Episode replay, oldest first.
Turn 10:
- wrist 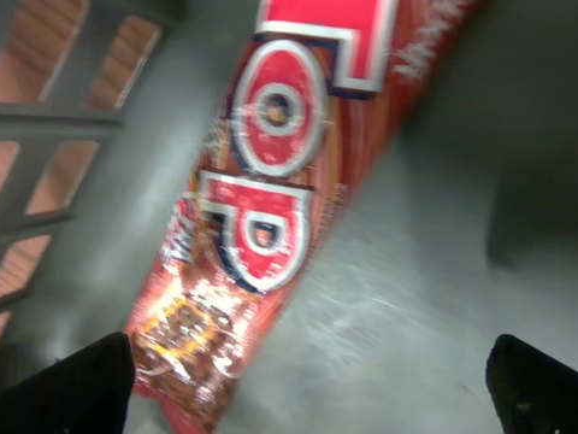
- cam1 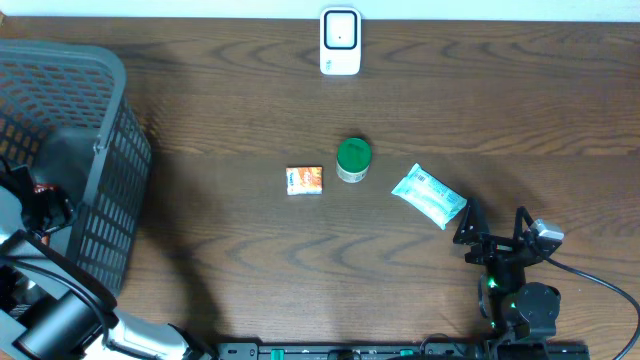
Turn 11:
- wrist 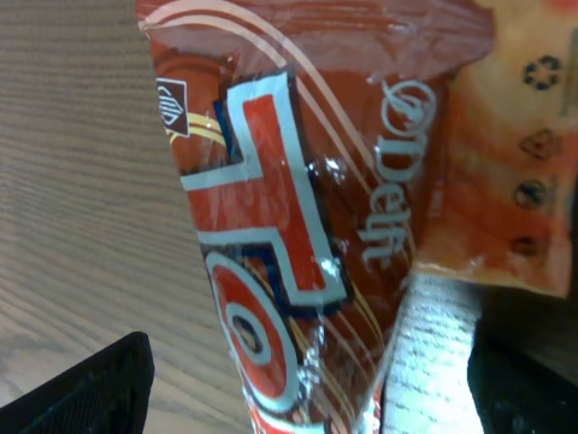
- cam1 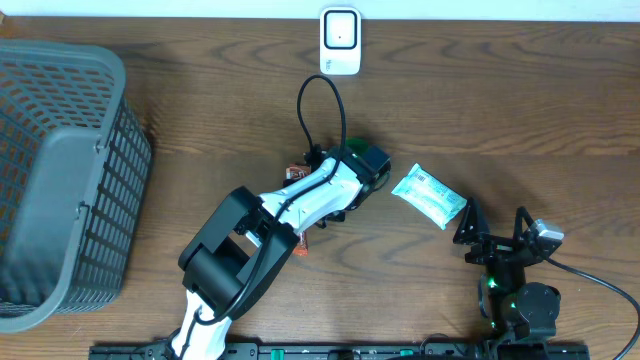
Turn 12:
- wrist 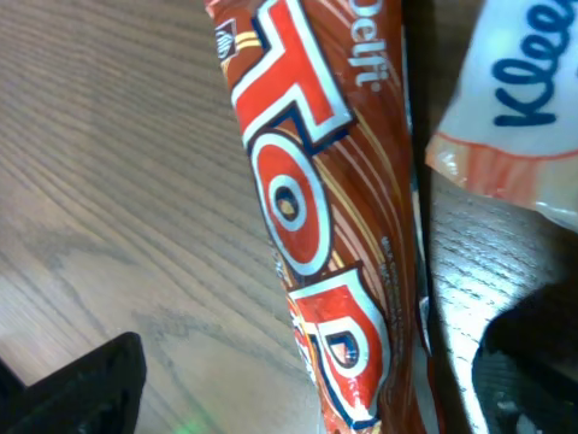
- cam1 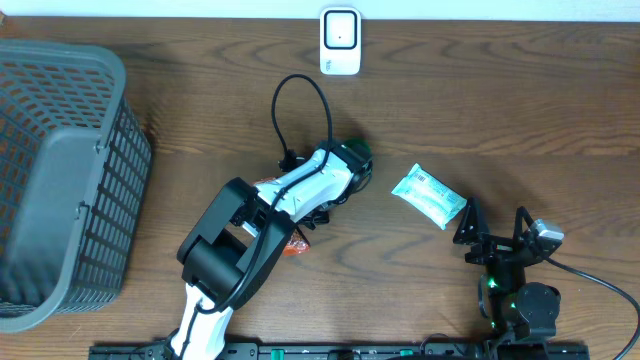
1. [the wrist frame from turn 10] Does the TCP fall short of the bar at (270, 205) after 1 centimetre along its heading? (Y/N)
Y.
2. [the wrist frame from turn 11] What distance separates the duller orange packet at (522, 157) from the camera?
5.9 centimetres.
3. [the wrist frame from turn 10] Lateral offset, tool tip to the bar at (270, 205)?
0.9 centimetres left.
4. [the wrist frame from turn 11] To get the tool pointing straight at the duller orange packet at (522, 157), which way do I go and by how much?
3.3 centimetres right, 5.5 centimetres up.
